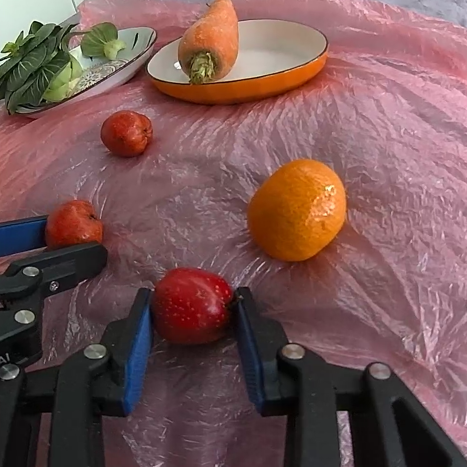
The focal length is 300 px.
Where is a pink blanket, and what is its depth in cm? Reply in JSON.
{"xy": [391, 96], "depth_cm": 15.9}
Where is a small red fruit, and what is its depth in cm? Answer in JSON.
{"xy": [192, 299], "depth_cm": 10.2}
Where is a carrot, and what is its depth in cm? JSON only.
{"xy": [208, 48], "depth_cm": 19.7}
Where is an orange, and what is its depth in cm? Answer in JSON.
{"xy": [296, 212], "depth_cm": 10.4}
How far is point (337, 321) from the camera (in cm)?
9.8
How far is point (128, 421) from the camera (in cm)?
9.4
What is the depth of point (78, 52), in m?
0.353
